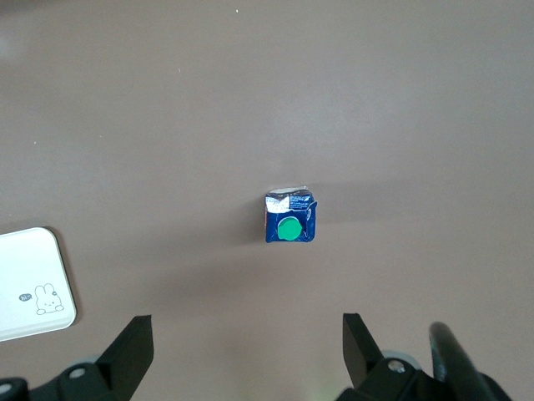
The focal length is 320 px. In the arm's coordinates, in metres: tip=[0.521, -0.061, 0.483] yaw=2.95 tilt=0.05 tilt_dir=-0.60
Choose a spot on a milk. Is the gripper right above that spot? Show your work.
Milk: at (289, 219)
Where the gripper would land: (269, 224)
Error right in the image ≈ 0.028 m
Error up in the image ≈ 0.009 m
Image right, in the arm's axes = (cos(yaw), sin(yaw)) = (cos(2.95), sin(2.95)) = (-0.982, 0.190)
Image up, in the arm's axes = (-sin(yaw), cos(yaw)) = (-0.190, -0.982)
Move = error right × image right + error up × image up = 0.028 × (-0.982, 0.190) + 0.009 × (-0.190, -0.982) = (-0.029, -0.004) m
New position = tip + move = (0.521, -0.061) + (-0.029, -0.004) = (0.492, -0.065) m
Distance to move = √((-0.029)² + (-0.004)²) = 0.029 m
Lined up (within 0.02 m)? 0.029 ≥ 0.02, so no
